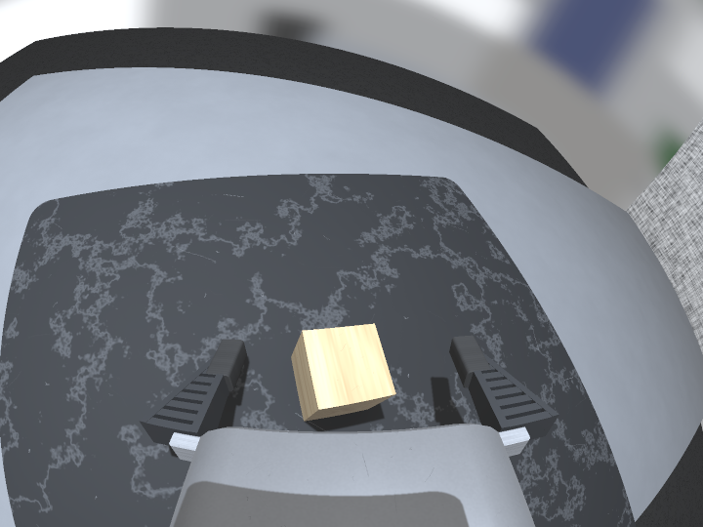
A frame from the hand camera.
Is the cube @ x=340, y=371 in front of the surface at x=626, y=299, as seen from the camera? Yep.
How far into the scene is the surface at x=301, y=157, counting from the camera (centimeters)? Around 26.0 centimeters.
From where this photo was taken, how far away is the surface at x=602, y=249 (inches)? 15.3 inches.
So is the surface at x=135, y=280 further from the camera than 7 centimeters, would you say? Yep.
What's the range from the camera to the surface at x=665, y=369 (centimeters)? Close to 27.2 centimeters.
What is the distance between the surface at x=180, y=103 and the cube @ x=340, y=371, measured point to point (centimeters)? roughly 30.9 centimeters
